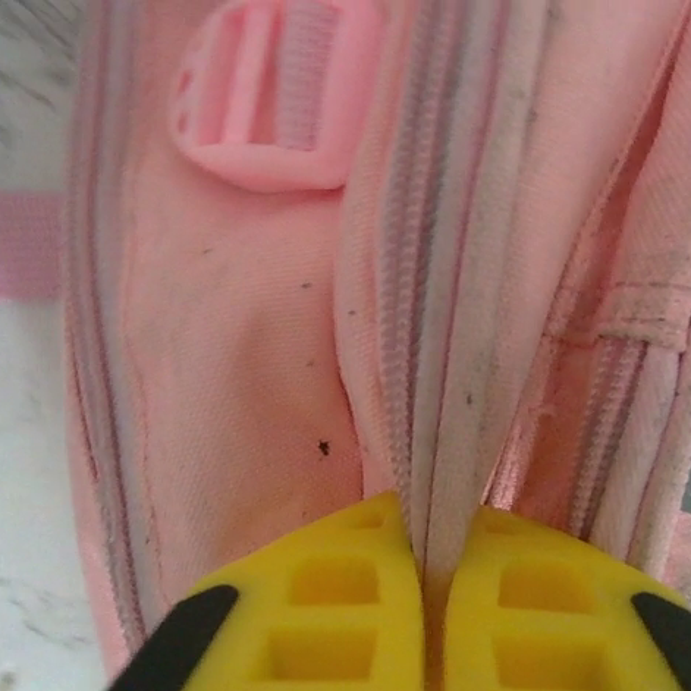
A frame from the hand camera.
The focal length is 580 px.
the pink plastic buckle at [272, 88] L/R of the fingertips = Left
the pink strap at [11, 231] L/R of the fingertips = Left
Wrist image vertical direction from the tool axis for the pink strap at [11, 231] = Up
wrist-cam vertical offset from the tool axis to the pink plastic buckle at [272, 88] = Up: 6.2 cm
